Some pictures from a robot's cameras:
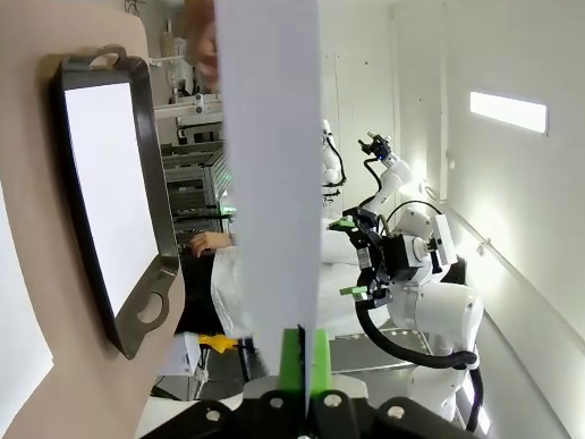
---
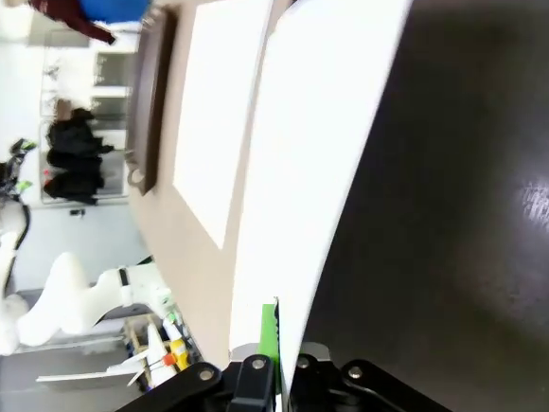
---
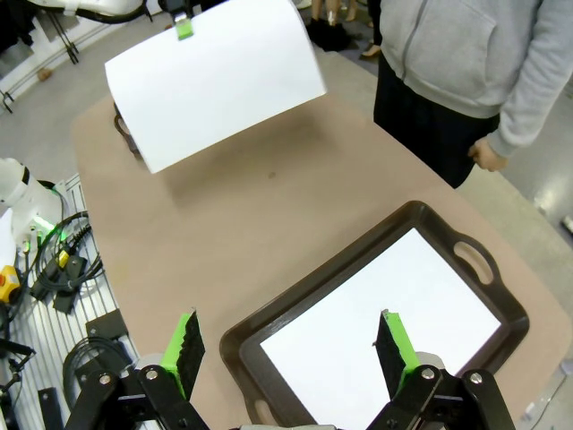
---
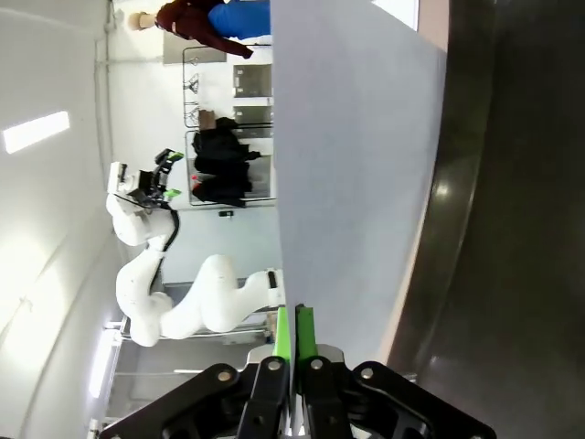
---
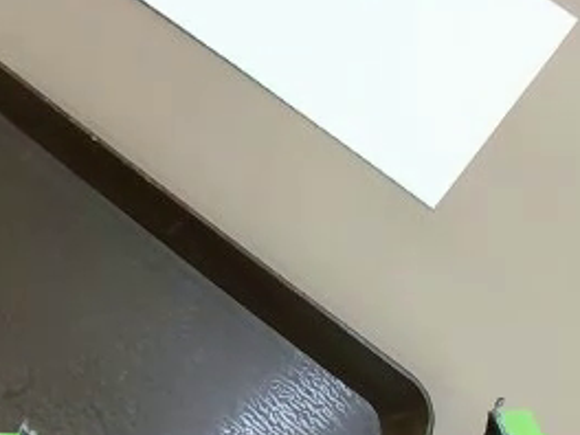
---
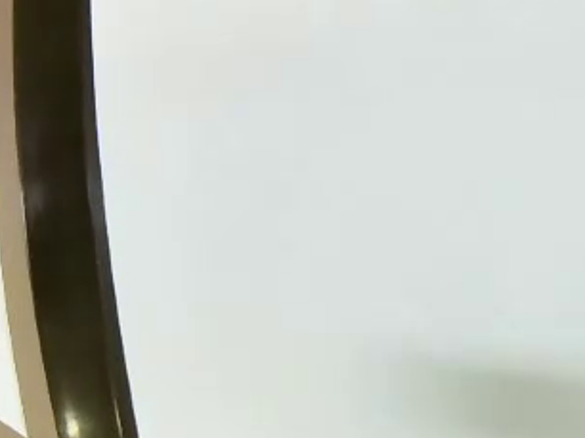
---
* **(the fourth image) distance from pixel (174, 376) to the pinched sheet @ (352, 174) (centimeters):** 410
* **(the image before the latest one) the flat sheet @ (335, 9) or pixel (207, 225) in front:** pixel (207, 225)
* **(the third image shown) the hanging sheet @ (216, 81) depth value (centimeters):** 43
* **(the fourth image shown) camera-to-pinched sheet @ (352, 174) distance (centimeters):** 14
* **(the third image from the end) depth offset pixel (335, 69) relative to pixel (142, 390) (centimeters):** -307
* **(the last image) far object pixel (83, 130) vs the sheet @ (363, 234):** pixel (83, 130)
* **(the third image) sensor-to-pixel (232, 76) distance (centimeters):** 43
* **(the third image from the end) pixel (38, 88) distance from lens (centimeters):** 209
